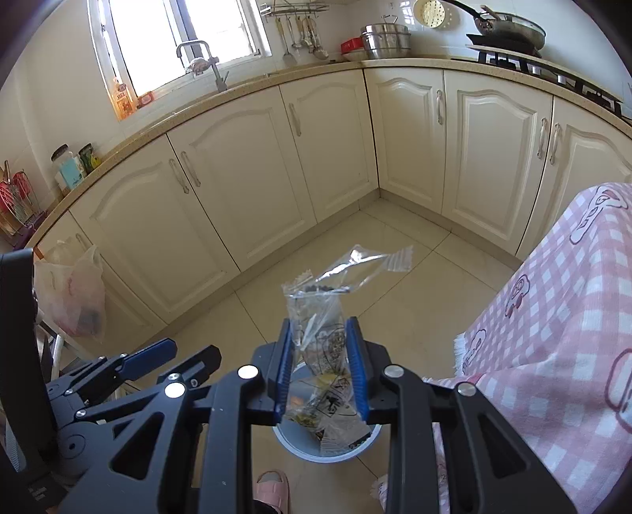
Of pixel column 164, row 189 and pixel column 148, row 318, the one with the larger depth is pixel column 148, row 318.
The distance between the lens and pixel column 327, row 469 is 517 millimetres.
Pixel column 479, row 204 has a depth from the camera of 817 millimetres.
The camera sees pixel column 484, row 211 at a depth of 811 millimetres.
